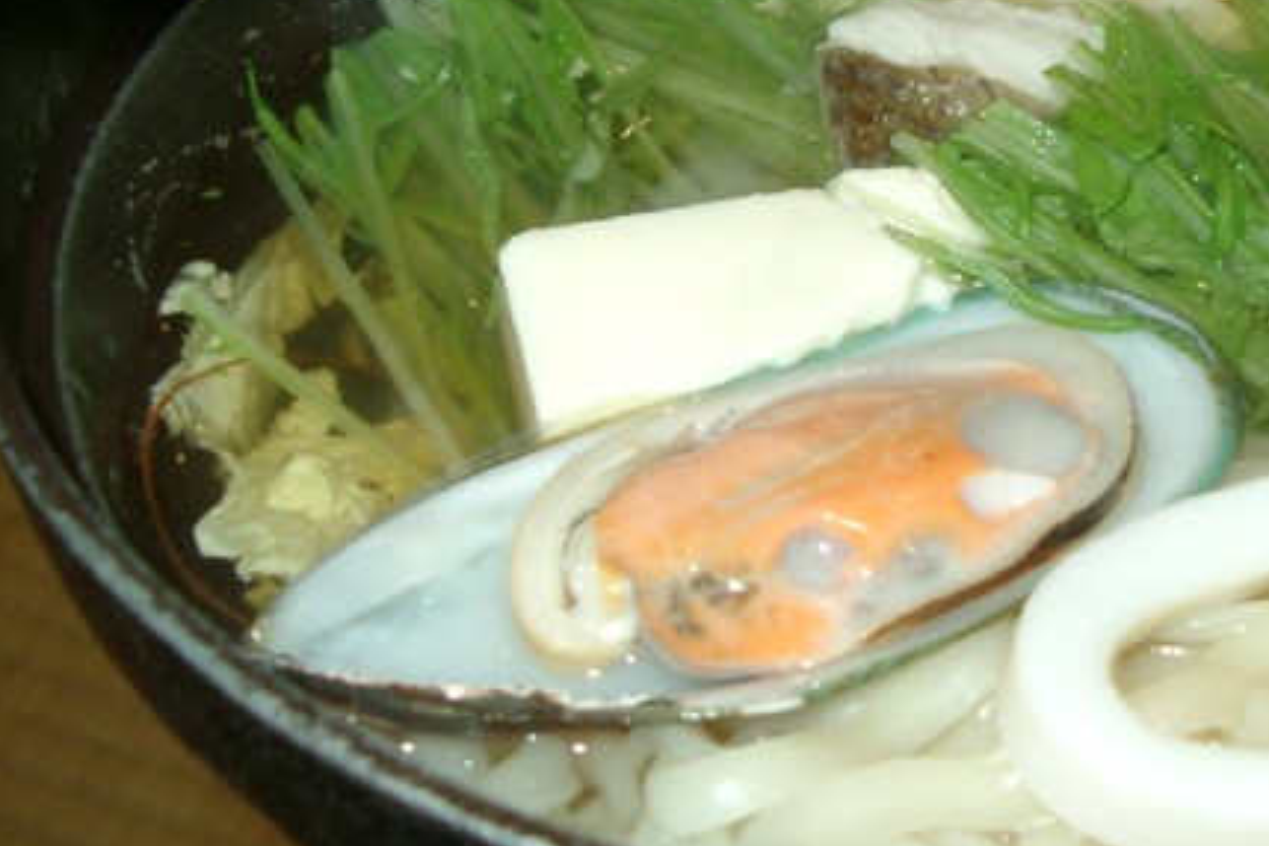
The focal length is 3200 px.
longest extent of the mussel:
9.5 cm
